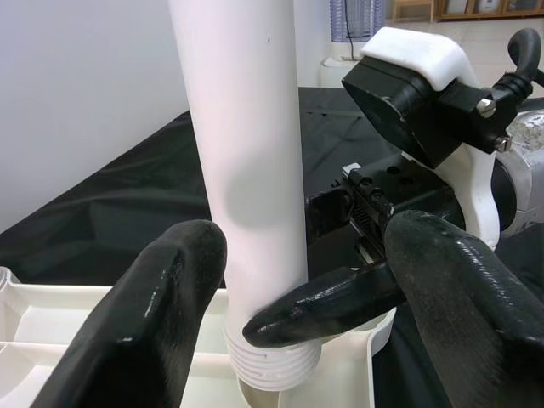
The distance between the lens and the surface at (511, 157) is 15.2 centimetres.
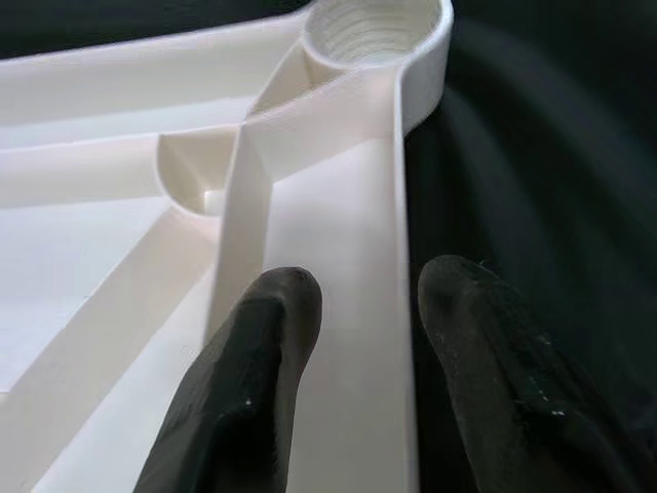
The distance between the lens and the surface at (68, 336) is 14.5 centimetres.
